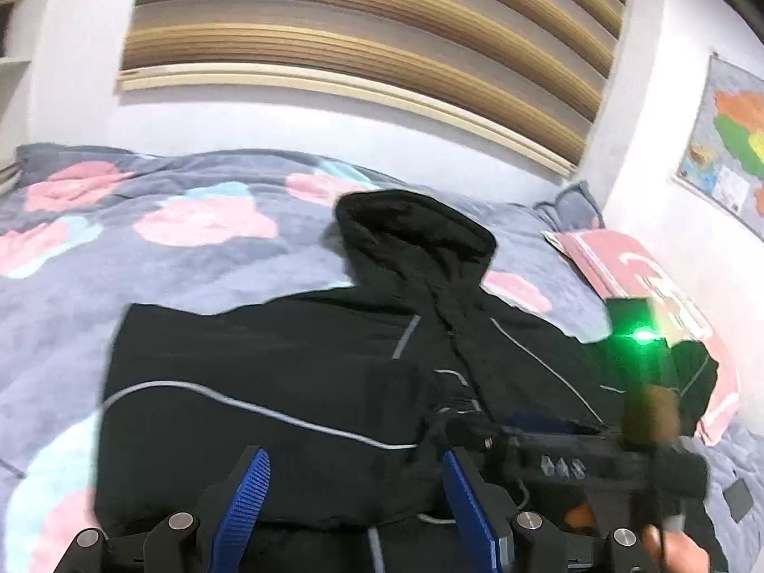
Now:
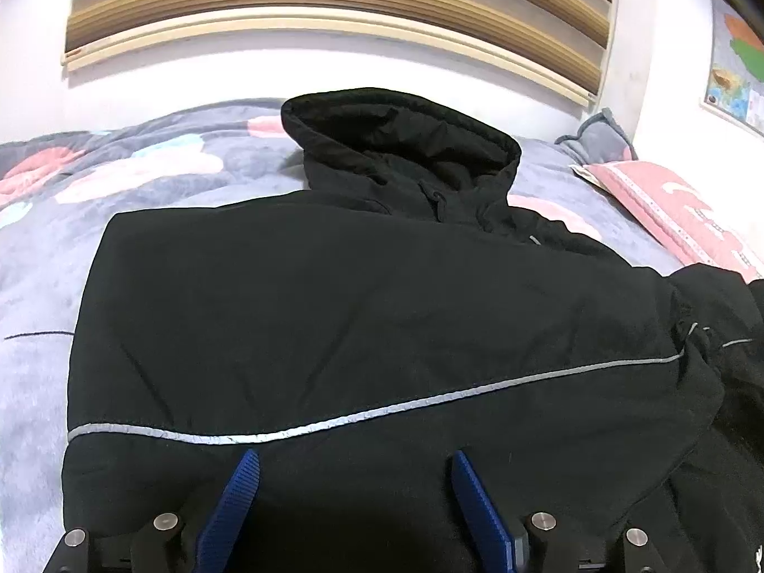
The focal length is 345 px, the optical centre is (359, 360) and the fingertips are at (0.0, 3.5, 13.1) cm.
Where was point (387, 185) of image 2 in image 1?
[407, 281]
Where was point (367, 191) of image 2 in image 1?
[393, 285]
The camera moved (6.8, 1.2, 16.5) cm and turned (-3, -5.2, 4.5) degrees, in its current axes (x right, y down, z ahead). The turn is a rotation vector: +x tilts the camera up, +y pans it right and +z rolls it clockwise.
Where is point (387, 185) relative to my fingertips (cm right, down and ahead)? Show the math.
Match in image 1: (407, 281)
Lens distortion: too large to triangulate
Depth ≈ 25.7 cm
Right of the camera ≈ 2.3 cm
Down from the camera ≈ -14.4 cm
Offset = (right, down, depth) − fingertips = (2.3, -14.4, 25.7) − (0.0, 3.5, 13.1) = (2.3, -17.9, 12.6) cm
If I closed now, would that point be between the fingertips? no
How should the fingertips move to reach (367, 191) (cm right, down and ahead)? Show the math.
Match in image 1: (393, 285)
Lens distortion: too large to triangulate
Depth ≈ 24.6 cm
Right of the camera ≈ 0.6 cm
Down from the camera ≈ -13.2 cm
Offset = (right, down, depth) − fingertips = (0.6, -13.2, 24.6) − (0.0, 3.5, 13.1) = (0.6, -16.7, 11.5) cm
If I closed now, would that point be between the fingertips? no
